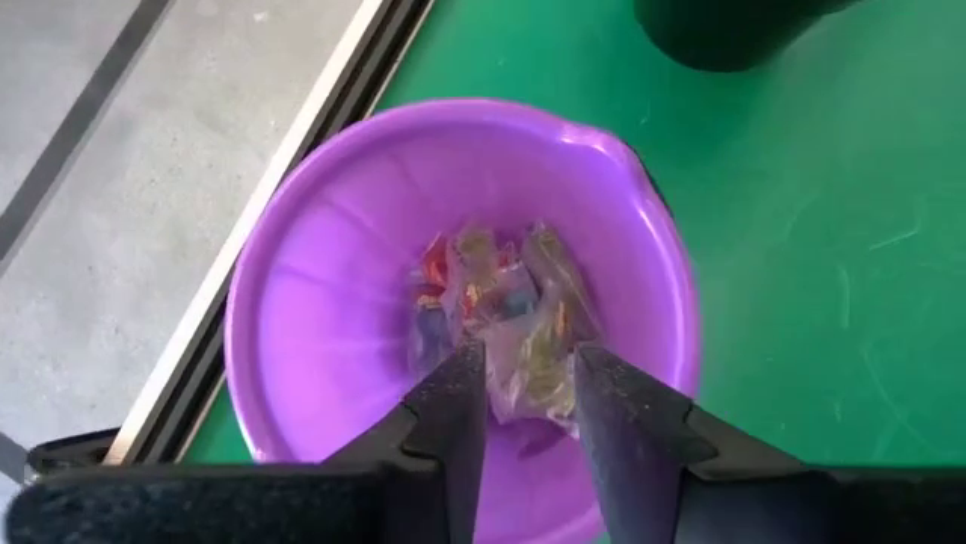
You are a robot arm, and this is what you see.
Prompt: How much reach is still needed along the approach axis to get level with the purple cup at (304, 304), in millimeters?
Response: approximately 95 millimeters

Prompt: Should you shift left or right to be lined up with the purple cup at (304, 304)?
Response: left

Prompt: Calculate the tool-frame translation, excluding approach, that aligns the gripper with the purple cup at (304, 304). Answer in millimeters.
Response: left by 89 millimeters / down by 27 millimeters

